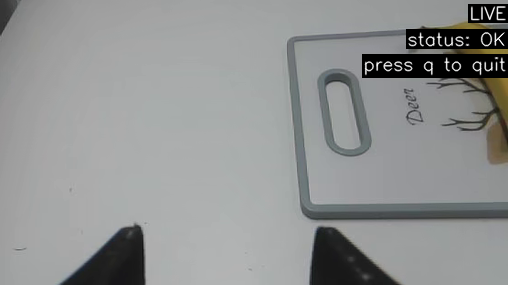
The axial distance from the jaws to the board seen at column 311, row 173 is 26 cm.
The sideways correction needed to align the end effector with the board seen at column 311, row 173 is 8 cm right.
